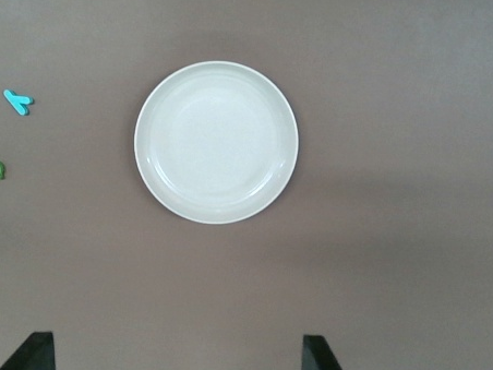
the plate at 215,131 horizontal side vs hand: Right.
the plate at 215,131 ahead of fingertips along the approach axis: 0.374 metres.
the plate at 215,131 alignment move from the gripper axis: 0.021 metres to the right, then 0.090 metres up.
